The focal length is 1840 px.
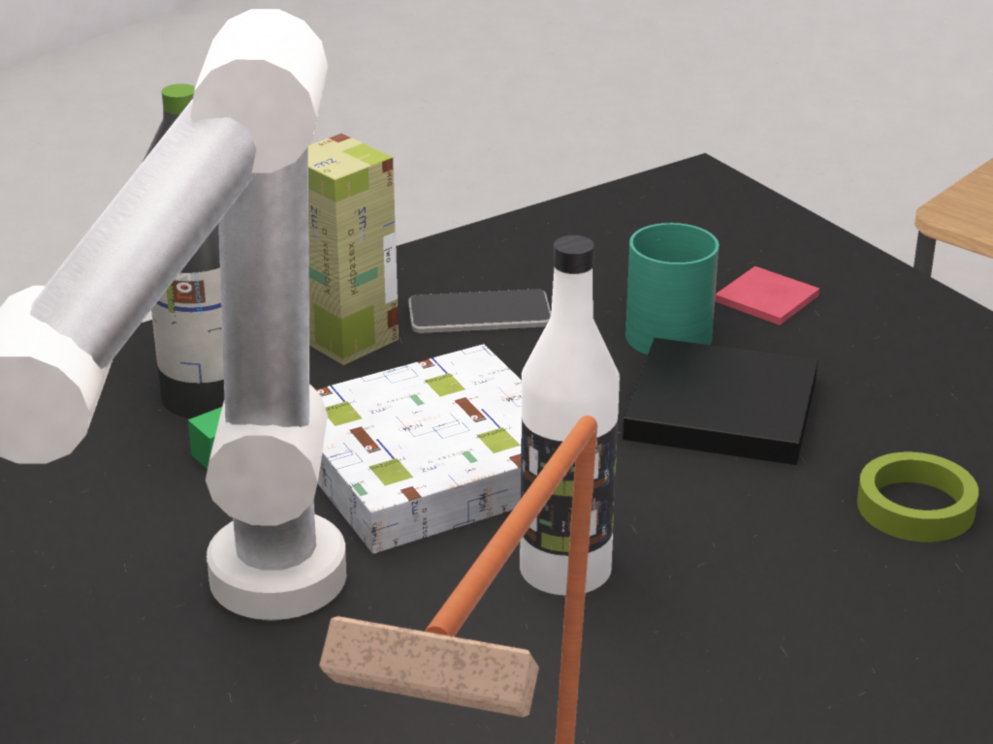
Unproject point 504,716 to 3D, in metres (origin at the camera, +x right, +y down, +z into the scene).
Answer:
(0.006, 0.257, 1.375)

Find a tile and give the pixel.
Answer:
[767, 294]

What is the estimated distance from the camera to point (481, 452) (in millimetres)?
1595

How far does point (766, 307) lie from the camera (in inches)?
74.20

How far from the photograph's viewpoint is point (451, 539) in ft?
5.126

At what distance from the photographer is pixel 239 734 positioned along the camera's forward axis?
53.45 inches

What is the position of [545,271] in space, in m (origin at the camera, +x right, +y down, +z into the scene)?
(0.052, -0.107, 1.968)

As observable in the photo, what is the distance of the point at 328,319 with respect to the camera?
1792mm

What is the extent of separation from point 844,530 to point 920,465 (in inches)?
4.17

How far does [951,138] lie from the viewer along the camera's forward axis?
4.104 metres

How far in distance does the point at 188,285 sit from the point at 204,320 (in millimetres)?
38

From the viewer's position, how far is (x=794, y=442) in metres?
1.645

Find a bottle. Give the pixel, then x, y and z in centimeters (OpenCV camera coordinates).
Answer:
(551, 410), at (4.2, 2.9, 140.8)

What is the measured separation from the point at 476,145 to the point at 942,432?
97.23 inches

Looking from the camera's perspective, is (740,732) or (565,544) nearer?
(740,732)

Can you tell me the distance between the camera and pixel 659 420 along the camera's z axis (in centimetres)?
167.3

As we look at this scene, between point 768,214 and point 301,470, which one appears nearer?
point 301,470

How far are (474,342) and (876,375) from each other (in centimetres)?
39.5

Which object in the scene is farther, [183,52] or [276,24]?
[183,52]
